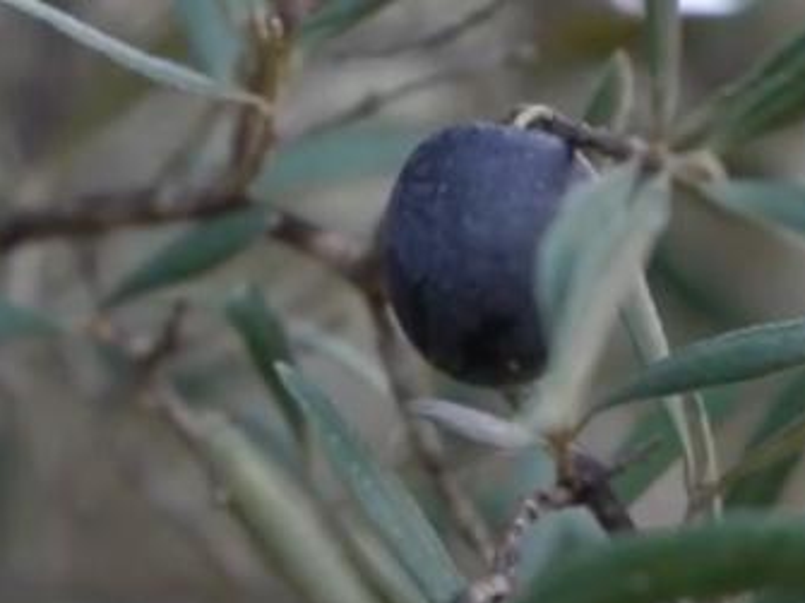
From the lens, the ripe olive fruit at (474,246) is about 34 centimeters away.
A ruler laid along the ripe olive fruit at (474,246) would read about 2 centimeters.
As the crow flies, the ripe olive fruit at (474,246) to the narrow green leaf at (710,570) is 5 centimeters.
